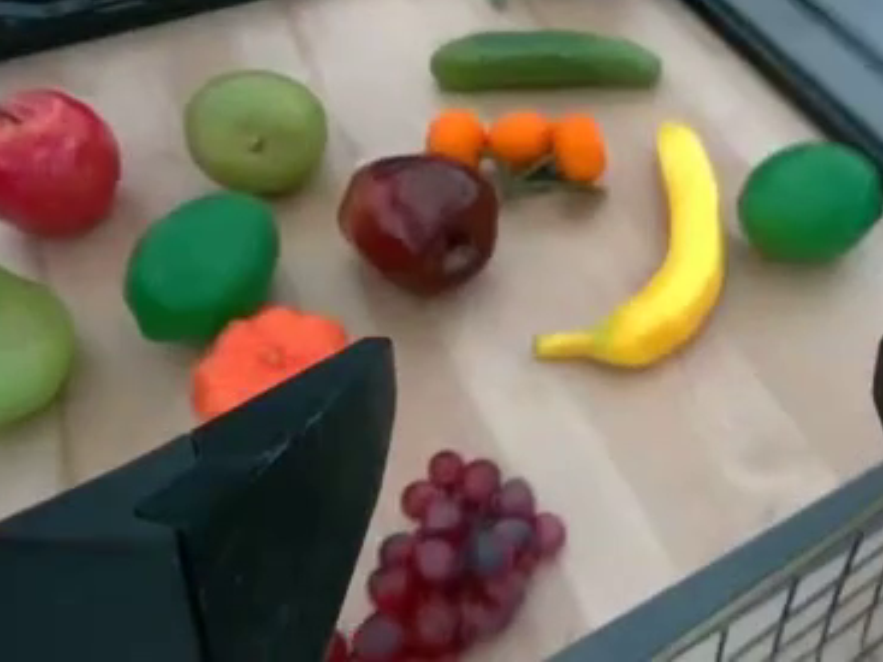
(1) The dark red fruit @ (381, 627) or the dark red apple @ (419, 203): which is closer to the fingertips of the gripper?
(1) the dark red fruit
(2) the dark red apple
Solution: (1) the dark red fruit
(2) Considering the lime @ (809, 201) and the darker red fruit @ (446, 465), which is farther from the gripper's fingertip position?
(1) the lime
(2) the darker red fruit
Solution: (1) the lime
